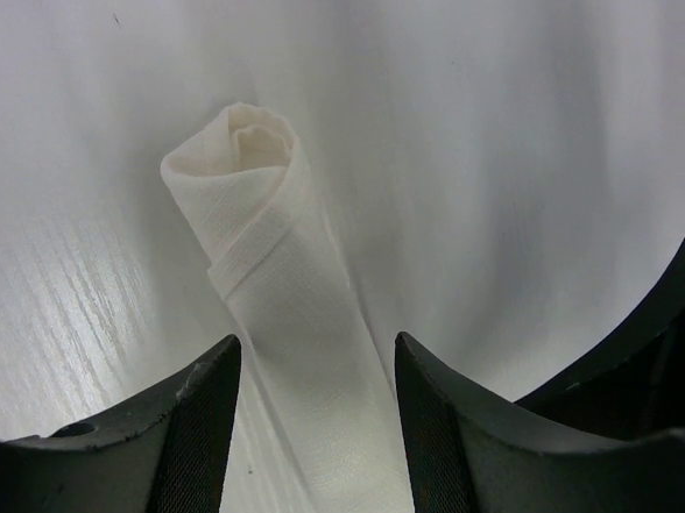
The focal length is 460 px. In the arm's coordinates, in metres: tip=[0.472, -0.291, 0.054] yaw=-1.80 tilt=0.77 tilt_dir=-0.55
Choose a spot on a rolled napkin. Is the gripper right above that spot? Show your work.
Rolled napkin: at (290, 315)
Spot straight below the gripper: (298, 323)
Error right in the image ~ -0.003 m
Error up in the image ~ 0.002 m
Image right, in the arm's axes = (cos(yaw), sin(yaw)) = (cos(-1.80), sin(-1.80)) = (-0.227, -0.974)
Image up, in the arm's axes = (-sin(yaw), cos(yaw)) = (0.974, -0.227)
Move = error right * image right + error up * image up = -0.003 * (-0.227, -0.974) + 0.002 * (0.974, -0.227) = (0.003, 0.002) m
Goal = tip + move = (0.472, -0.291) + (0.003, 0.002) = (0.475, -0.289) m
Distance to move = sqrt(0.003**2 + 0.002**2) = 0.004 m
Lined up (within 0.02 m)? 0.004 < 0.02, so yes
